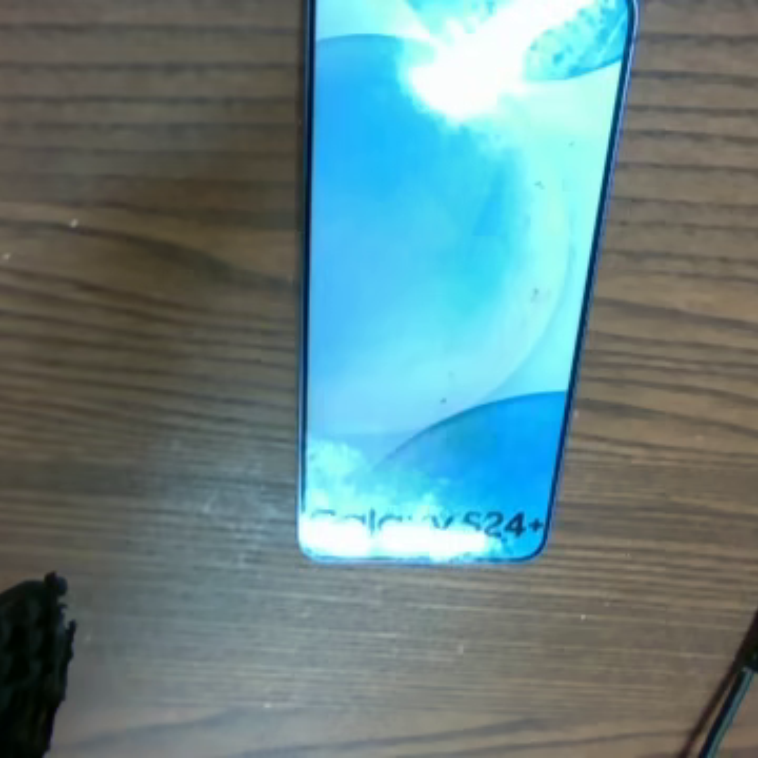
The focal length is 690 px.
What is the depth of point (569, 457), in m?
0.207
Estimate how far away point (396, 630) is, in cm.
22.7
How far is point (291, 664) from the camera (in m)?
0.229
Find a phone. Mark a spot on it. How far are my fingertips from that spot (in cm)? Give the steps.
Where the fingertips would meet: at (391, 622), depth: about 9.5 cm
Phone: at (464, 93), depth: about 15.9 cm
Ahead = object depth - fingertip depth = 15.9 - 9.5 = 6.4 cm
Right of the fingertips: about 1.6 cm
Down from the fingertips: about -10.0 cm
Distance = sqrt(ahead^2 + right^2 + down^2) = sqrt(6.4^2 + 1.6^2 + (-10.0)^2) = 12.0 cm
